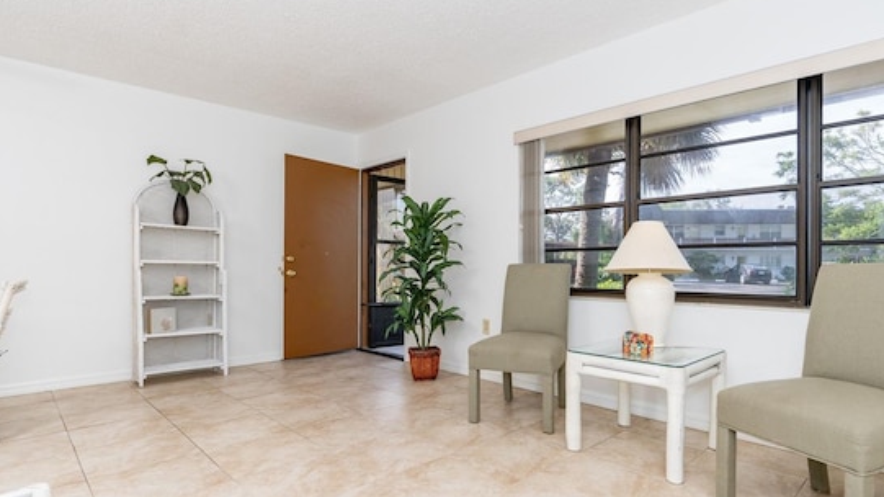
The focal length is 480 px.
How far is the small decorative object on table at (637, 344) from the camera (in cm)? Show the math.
Endpoints: (621, 344), (654, 344)
True size ≈ 16.1 cm
Size in the image = 654 - 621 = 33 px
Depth = focal length · true size / size in the image = 480 · 16.1 / 33 = 234.2 cm
